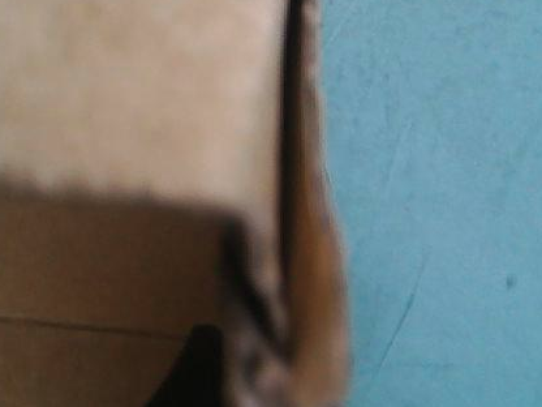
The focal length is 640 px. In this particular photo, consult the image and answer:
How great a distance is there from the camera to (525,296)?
0.236 metres

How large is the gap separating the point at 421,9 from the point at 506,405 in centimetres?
14.4

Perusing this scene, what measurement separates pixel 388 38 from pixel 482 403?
13.5 cm

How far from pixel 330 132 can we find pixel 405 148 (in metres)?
0.028

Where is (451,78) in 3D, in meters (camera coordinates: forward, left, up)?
(0.238, -0.065, 0.045)

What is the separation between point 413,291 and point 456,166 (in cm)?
4.8

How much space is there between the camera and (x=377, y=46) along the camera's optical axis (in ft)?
0.780

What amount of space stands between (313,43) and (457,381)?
0.131 metres

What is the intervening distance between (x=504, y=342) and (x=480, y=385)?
0.018 m

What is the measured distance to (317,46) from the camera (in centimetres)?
23.4

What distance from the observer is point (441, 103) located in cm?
23.8

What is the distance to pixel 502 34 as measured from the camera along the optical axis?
0.240m

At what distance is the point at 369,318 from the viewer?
23.3 centimetres

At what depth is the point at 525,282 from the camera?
0.237 m

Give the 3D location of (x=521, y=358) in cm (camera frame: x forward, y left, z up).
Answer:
(23.5, -8.8, -5.5)

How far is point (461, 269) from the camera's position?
0.236 metres

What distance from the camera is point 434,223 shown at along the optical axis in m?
0.236

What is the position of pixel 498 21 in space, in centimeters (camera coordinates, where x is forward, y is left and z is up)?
(24.0, -8.2, 6.6)
